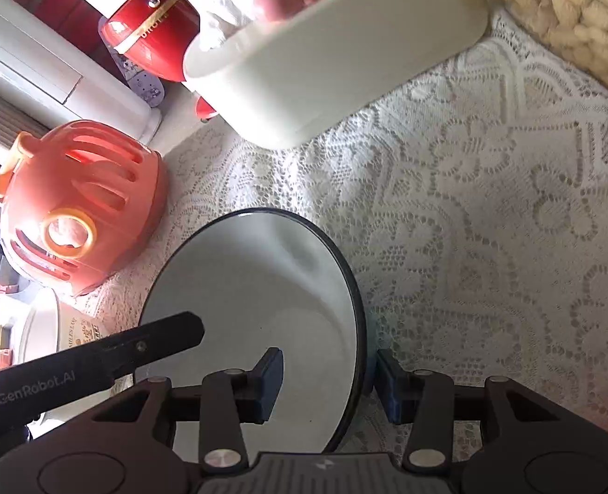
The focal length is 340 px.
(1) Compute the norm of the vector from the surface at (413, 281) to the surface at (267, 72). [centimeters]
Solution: 15.8 cm.
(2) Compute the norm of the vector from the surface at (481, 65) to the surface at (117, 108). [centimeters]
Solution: 145.1 cm.
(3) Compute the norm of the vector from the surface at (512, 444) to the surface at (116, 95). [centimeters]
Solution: 160.3 cm.
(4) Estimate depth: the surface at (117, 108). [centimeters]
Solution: 123.4 cm.
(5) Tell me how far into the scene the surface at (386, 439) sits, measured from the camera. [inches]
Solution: 6.3 in.
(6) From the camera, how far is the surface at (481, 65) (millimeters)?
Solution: 217 mm.
